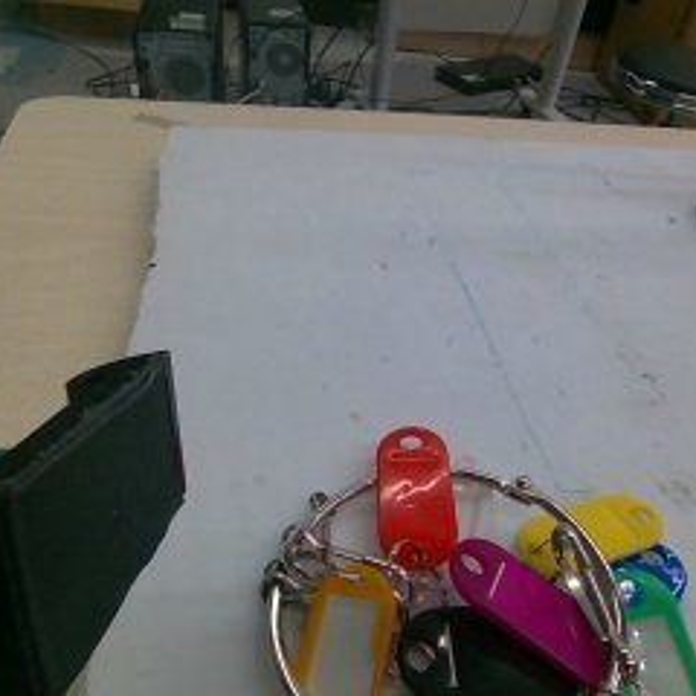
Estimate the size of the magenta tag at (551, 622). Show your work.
Physical size ≈ 4.4 cm
Endpoints: (454, 553), (610, 665)
Size in the image = √((610 - 454)² + (665 - 553)²) = 192 px
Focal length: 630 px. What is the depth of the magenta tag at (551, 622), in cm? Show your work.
Distance from the camera = focal length × physical size / size in the image = 630 × 4.4 / 192 = 14.4 cm
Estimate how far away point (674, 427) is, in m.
0.236
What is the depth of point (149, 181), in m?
0.346
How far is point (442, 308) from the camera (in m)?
0.268
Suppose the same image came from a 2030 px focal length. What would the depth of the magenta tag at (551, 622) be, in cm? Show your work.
Distance from the camera = focal length × physical size / size in the image = 2030 × 4.4 / 192 = 46.5 cm
